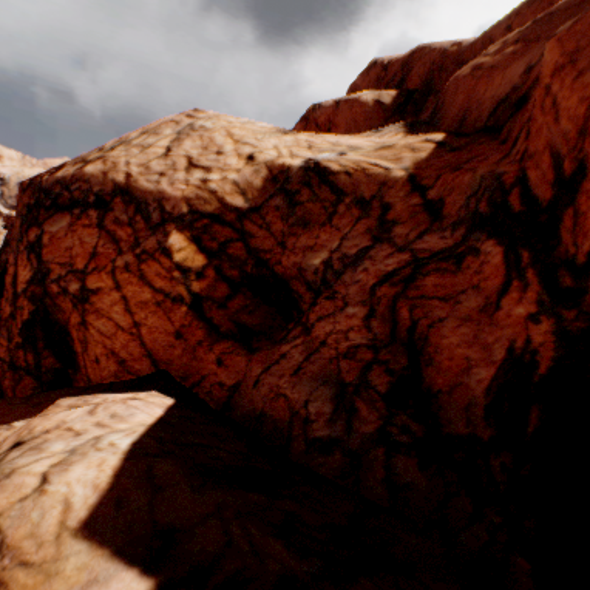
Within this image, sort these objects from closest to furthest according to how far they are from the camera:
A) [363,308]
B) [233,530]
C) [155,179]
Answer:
[233,530]
[363,308]
[155,179]

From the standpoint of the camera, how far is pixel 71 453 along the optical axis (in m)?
6.84

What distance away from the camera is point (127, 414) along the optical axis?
25.9 feet

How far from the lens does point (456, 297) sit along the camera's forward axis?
8065 millimetres

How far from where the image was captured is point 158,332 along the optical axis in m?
10.6

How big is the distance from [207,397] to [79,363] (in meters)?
3.56

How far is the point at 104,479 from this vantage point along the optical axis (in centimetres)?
611

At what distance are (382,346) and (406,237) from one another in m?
2.10

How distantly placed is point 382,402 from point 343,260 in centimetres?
290

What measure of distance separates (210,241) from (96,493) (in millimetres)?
5960

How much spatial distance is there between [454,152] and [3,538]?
9.71 meters

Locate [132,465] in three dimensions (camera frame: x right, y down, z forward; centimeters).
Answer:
(-215, 227, 637)

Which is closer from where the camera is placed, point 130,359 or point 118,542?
point 118,542

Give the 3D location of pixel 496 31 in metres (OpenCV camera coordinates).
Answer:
(7.33, -9.36, 19.17)

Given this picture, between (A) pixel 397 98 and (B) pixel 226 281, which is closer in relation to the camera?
(B) pixel 226 281

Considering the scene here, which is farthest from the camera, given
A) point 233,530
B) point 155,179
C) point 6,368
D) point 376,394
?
point 6,368

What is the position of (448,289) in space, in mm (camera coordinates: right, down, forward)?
(2562, -62, 8206)

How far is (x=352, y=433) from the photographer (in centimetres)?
782

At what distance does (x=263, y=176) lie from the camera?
1109 centimetres

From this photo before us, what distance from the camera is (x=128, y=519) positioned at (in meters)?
5.45

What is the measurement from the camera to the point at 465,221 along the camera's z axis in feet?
27.8

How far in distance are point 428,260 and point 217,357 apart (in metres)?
4.60

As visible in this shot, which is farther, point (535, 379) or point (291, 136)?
point (291, 136)
